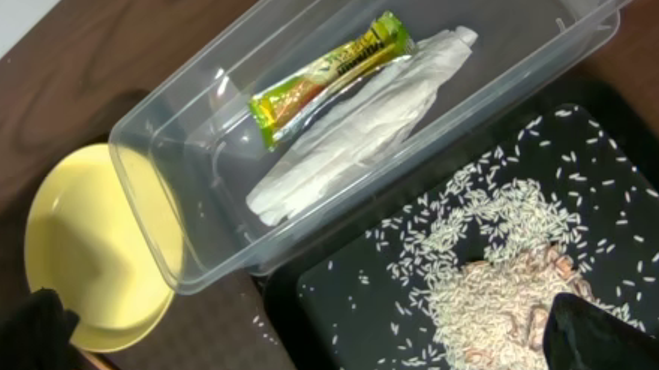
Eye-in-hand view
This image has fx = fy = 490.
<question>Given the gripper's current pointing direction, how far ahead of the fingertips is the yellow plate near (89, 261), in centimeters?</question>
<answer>30.6 centimeters</answer>
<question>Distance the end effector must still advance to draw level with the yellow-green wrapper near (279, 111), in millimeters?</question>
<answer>288 millimeters</answer>
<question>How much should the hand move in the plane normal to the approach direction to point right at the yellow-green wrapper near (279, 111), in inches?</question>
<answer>Left by 0.7 inches, then down by 2.1 inches</answer>
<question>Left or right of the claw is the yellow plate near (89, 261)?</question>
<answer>Left</answer>
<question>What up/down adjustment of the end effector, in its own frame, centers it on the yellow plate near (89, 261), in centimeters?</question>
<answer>Down by 21.2 centimeters</answer>
